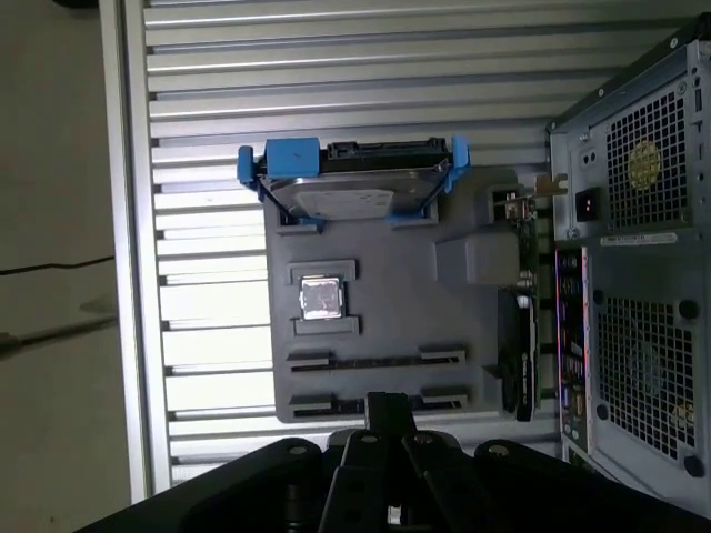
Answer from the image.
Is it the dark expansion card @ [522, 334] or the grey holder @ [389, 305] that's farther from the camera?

the grey holder

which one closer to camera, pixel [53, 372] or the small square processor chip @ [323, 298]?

the small square processor chip @ [323, 298]

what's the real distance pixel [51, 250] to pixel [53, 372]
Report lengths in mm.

333 mm

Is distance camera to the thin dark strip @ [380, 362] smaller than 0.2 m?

no

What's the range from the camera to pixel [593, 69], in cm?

37.8 cm

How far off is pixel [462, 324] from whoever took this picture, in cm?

37.3 cm

